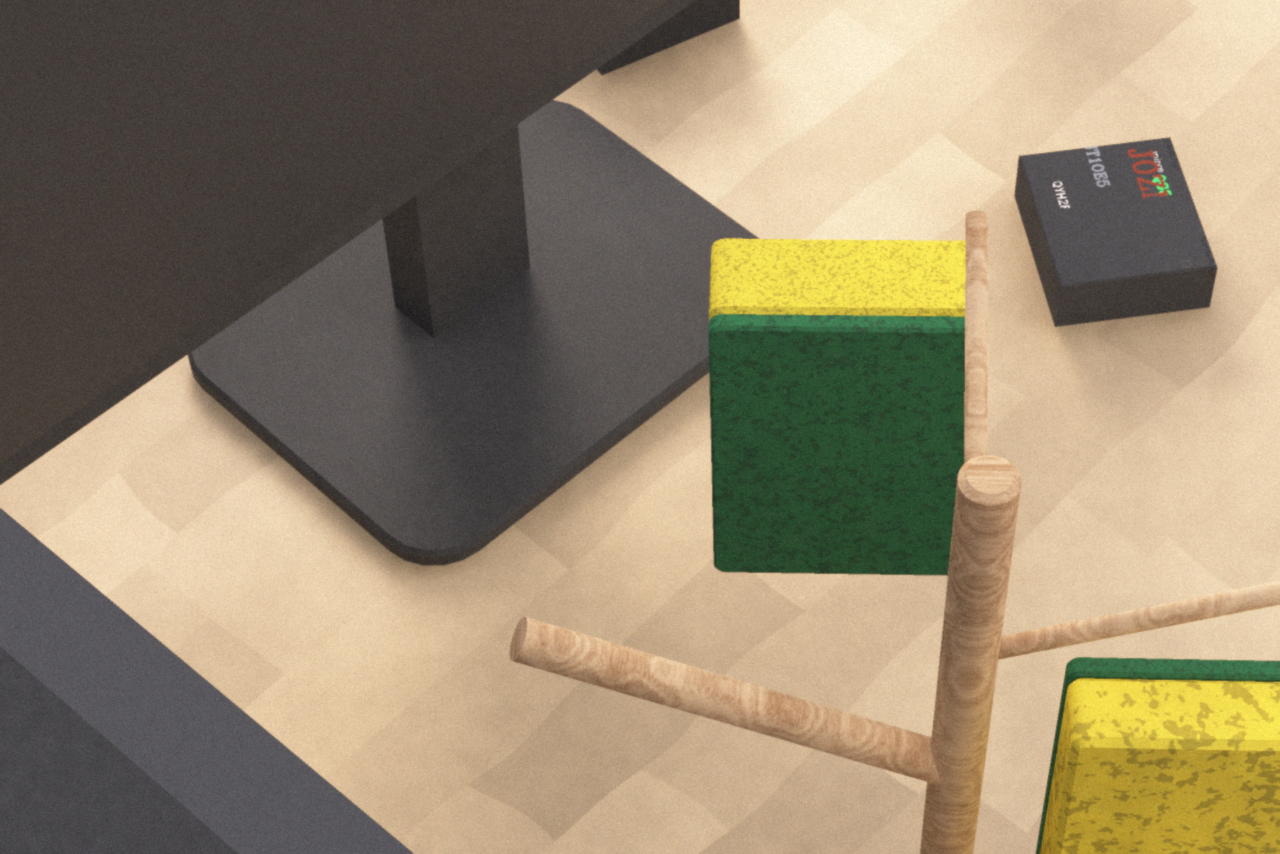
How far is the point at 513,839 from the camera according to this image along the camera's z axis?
1.052 meters

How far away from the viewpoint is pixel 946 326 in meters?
0.770

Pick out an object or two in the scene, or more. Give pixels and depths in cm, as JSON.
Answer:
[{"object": "box", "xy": [1114, 232], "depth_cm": 119.6}]

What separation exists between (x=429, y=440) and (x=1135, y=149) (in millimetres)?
332

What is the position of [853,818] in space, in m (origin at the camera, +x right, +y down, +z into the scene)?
(0.079, 0.145, 1.053)

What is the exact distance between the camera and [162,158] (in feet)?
3.226

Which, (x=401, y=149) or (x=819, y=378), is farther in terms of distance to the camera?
(x=401, y=149)

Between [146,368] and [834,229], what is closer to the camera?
[146,368]

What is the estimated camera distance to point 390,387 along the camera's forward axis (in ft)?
3.856

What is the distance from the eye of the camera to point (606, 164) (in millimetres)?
1252

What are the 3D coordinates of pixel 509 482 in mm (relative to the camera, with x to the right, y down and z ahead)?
(-53, 22, 1143)

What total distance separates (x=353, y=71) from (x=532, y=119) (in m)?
0.244

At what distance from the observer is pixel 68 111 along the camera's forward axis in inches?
36.83

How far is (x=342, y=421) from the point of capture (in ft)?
3.821

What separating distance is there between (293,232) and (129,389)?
0.085 m

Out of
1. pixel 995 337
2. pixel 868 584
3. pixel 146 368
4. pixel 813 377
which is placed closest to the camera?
pixel 813 377

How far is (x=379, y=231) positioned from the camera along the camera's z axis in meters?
1.230

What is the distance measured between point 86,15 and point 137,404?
11.76 inches
